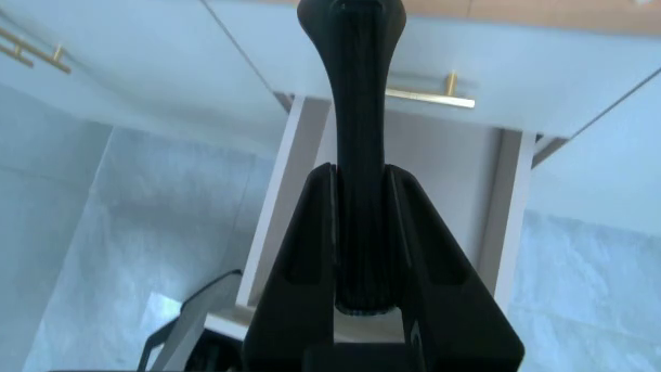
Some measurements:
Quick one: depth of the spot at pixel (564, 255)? Roughly 91.6 centimeters from the viewpoint.
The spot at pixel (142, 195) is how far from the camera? Estimated at 121.2 centimeters.
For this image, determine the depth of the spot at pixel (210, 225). I'd estimate 113.2 centimeters.
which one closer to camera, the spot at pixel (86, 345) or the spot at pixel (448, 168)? The spot at pixel (448, 168), I think.
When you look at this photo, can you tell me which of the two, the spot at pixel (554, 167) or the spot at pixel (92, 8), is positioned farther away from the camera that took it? The spot at pixel (554, 167), by depth.
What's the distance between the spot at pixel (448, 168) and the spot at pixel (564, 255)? It comes to 53.0 centimeters.
